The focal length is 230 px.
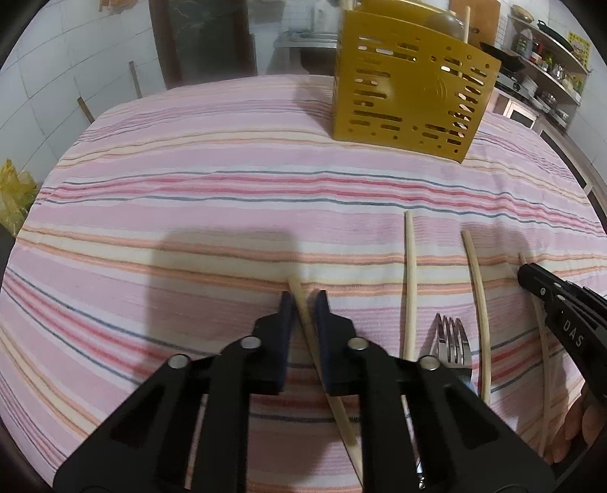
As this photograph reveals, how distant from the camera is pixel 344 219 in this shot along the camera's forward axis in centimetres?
15.4

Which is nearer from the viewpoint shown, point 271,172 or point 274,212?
point 274,212

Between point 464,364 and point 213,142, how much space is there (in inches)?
10.62

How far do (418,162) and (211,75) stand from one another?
1587 millimetres

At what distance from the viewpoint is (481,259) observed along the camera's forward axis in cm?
13.6

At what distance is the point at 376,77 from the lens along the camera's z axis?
0.154 metres

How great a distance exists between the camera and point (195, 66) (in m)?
1.092

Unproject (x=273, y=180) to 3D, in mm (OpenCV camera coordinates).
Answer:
(-23, -47, 175)

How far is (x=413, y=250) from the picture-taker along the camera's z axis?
0.140 m

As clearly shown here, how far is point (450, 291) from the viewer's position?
12.5cm

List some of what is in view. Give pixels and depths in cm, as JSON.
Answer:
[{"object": "yellow slotted utensil holder", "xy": [406, 94], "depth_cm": 16.2}, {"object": "metal fork", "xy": [450, 340], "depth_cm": 10.7}, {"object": "striped tablecloth", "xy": [227, 212], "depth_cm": 15.7}, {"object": "wooden chopstick", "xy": [342, 420], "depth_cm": 8.7}]

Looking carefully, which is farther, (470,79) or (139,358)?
(470,79)

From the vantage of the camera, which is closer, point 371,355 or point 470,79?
point 371,355

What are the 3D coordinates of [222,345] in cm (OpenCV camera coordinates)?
(-4.2, 5.4, 10.9)

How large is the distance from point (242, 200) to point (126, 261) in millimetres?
98

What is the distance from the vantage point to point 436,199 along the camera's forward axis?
0.548ft

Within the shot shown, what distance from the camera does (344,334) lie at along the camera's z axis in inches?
3.42

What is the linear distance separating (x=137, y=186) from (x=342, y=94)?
0.666 feet
